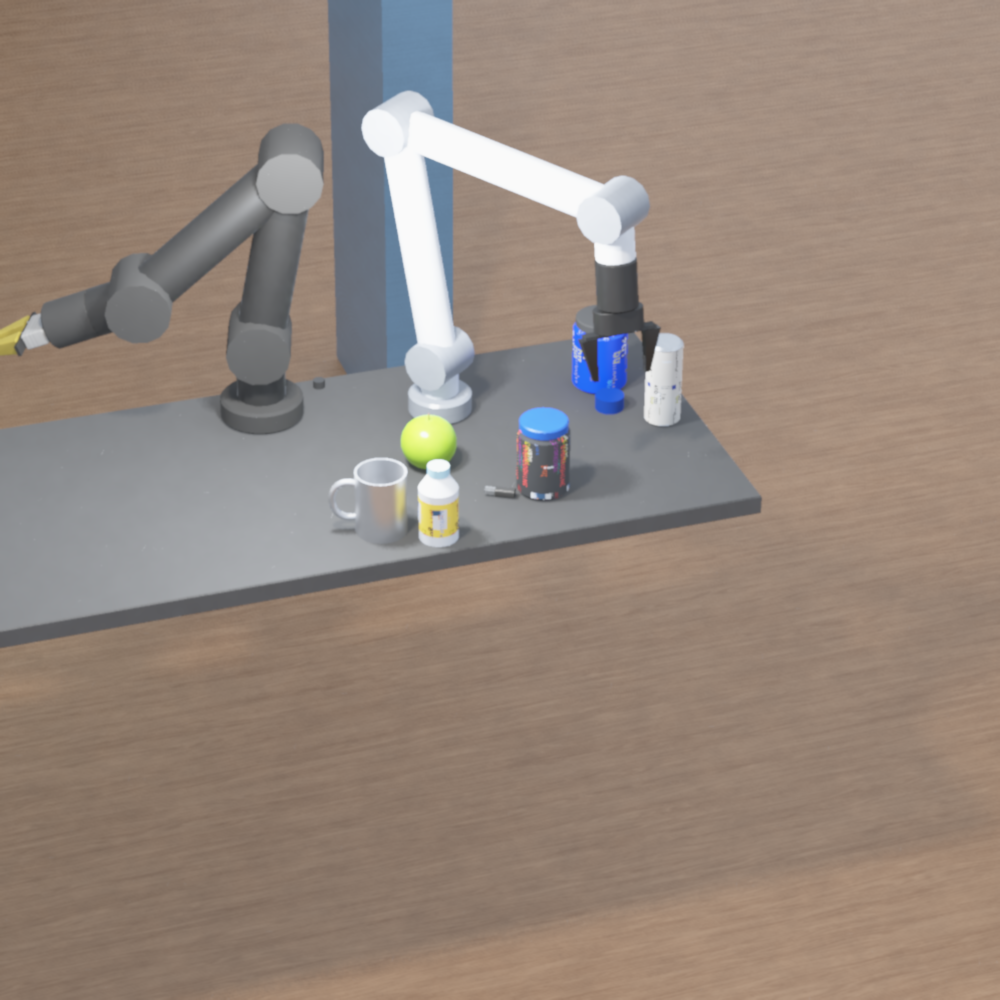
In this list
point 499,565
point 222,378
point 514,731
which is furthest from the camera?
point 222,378

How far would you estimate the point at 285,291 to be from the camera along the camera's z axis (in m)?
4.268

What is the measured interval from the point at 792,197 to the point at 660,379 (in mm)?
2695

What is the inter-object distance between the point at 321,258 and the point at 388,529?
263.9 centimetres

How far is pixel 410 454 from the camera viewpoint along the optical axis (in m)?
4.245

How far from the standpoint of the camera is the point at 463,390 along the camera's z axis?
440.2 centimetres

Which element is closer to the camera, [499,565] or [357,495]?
[357,495]

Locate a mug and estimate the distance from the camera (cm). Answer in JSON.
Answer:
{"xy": [376, 500], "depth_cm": 407.1}

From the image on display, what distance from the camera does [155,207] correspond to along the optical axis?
6871mm

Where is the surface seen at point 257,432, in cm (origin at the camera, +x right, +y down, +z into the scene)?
(-35.7, -9.9, 435.2)

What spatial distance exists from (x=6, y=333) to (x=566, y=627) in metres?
1.470

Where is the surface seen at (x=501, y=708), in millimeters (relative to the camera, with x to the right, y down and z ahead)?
(3, 367, 5207)

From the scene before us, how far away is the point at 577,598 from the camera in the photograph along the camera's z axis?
216.64 inches

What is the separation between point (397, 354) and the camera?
5.861 meters

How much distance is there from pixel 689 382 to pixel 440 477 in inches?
86.58

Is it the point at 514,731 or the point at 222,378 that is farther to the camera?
the point at 222,378

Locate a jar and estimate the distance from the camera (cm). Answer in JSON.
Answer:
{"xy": [543, 454], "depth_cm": 415.9}

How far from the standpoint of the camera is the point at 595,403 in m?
4.423

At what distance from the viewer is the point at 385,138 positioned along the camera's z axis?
4187 mm
